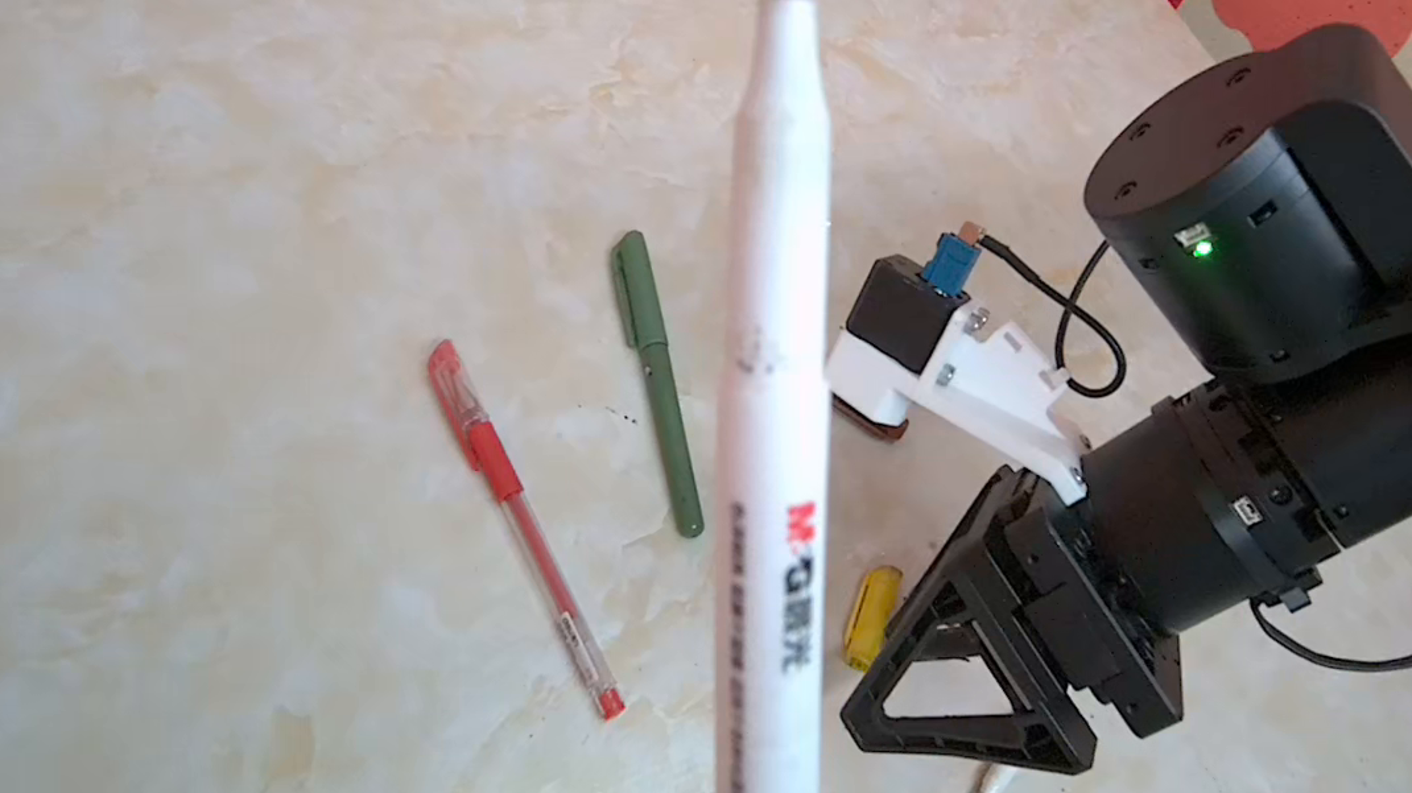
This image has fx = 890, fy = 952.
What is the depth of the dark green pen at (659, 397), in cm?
38.6
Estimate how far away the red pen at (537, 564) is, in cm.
32.6
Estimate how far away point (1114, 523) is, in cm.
24.9
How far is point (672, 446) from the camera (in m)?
0.367
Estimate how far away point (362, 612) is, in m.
0.302
